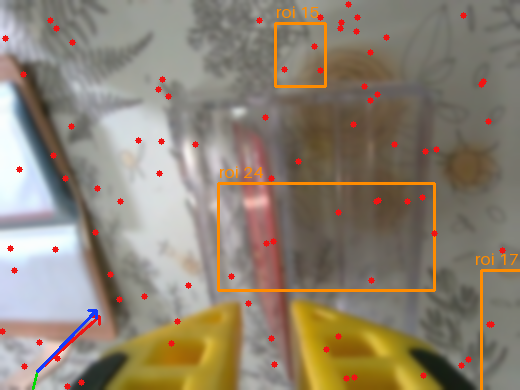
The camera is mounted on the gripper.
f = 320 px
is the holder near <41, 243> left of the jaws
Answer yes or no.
Yes
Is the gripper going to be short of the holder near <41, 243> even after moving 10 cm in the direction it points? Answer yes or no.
No
